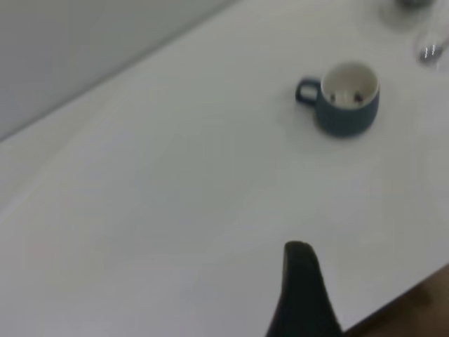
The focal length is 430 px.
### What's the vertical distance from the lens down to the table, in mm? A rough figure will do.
621

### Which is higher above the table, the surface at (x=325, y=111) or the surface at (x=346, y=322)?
surface at (x=325, y=111)

